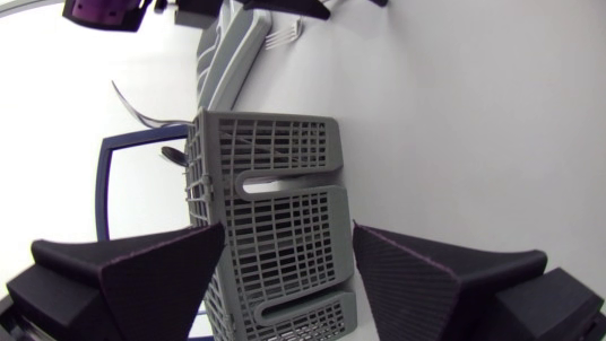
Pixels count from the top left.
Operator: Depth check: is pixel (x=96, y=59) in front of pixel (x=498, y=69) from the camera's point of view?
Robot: No
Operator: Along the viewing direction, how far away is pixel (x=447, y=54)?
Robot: 0.130 metres
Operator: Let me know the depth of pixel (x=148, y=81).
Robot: 0.770 metres
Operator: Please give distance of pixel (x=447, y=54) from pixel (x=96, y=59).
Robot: 1.091 metres
